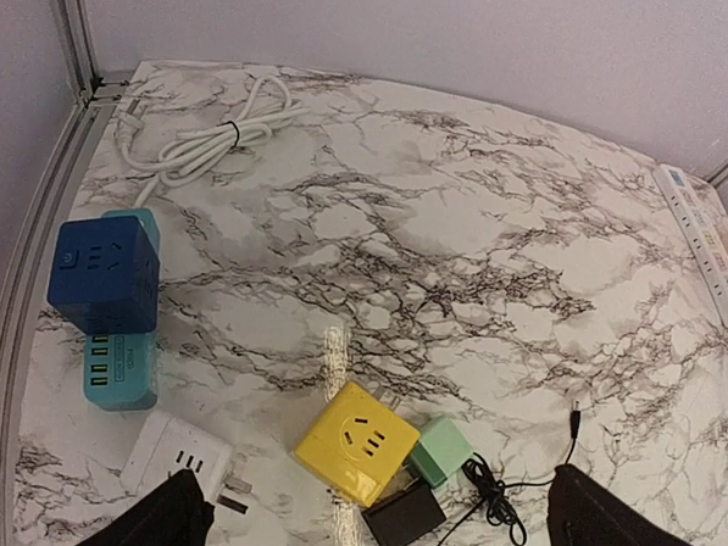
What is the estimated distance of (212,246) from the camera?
0.34 metres

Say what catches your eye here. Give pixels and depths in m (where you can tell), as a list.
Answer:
- black plug [404, 518]: 0.248 m
- desk [462, 262]: 0.394 m
- small green plug [442, 451]: 0.275 m
- thin black cord [499, 500]
- yellow socket cube [355, 441]: 0.235 m

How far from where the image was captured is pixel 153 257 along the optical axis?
26.5cm

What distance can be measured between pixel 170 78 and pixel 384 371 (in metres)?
0.42

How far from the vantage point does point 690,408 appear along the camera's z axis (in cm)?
38.0

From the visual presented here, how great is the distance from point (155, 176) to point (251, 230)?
0.11m

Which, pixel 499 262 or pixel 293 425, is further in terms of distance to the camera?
pixel 499 262

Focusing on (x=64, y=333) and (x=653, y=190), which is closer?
(x=64, y=333)

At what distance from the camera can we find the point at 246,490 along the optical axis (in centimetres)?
25.6

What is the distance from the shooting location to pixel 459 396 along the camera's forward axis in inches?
12.87

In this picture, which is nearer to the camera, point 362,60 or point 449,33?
point 449,33

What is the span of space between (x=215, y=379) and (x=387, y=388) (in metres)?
0.13

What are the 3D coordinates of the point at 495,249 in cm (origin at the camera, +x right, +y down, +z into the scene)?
(13.6, -2.5, 41.2)

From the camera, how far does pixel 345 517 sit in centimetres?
26.2

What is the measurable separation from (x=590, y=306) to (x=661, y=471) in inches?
8.17

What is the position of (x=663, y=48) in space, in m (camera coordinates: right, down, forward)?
(0.449, -0.343, 0.443)

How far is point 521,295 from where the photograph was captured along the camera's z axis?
1.287 feet

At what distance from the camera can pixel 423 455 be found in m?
0.27
